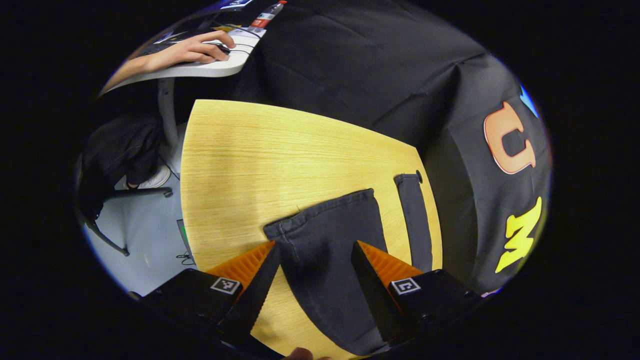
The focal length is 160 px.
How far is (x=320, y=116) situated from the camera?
0.245 metres

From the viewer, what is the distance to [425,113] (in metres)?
0.549

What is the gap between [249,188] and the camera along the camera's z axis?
145 mm

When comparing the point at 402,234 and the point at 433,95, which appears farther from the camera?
the point at 433,95

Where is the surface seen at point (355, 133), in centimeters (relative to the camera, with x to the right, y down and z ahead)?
(7.2, -11.0, 29.1)

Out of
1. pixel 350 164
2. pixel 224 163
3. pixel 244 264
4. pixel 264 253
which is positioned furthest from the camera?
pixel 350 164

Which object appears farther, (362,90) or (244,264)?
(362,90)

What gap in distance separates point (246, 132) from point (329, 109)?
631 mm

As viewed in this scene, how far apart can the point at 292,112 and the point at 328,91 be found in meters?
0.524

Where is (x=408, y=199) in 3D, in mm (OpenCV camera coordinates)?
(219, 44, 348)

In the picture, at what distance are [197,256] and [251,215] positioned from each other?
2.80 inches

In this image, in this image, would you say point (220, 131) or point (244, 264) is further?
point (220, 131)

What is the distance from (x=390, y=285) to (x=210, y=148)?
0.189m

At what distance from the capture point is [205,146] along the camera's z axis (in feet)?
0.409

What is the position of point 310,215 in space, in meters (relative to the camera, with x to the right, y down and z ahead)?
(-0.009, 0.041, 0.174)

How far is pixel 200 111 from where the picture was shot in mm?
125

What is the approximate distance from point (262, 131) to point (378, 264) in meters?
0.189

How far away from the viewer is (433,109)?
0.508 meters

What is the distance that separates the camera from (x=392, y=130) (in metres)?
0.716

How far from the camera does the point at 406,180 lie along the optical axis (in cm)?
36.3

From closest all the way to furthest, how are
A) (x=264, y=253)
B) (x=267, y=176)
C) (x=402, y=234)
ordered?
(x=264, y=253), (x=267, y=176), (x=402, y=234)

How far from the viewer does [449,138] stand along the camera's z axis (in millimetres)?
470

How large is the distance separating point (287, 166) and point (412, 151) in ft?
1.772
